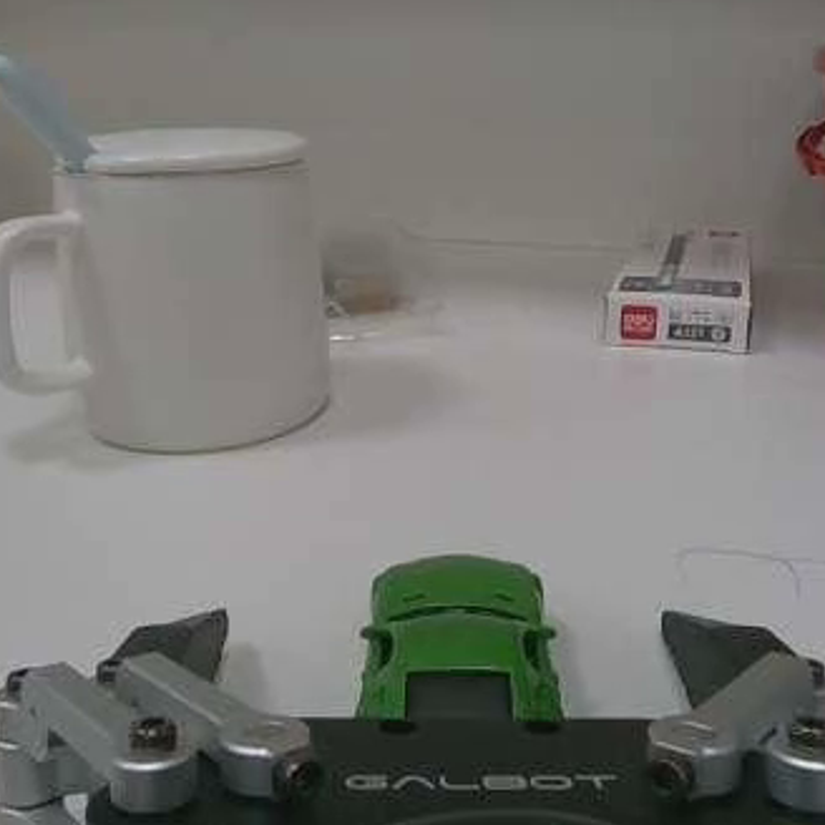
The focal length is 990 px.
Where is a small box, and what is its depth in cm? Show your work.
Location: (680, 298)
Edges: (614, 284), (747, 292)
Size in pixels = sqrt((747 - 614)**2 + (292 - 284)**2) = 133 px
Actual size ~ 5.5 cm
Distance = focal length * actual size / size in pixels = 990 * 5.5 / 133 = 40.9 cm
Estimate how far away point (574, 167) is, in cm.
58.0
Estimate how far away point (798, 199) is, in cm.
53.7
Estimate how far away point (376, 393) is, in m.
0.378
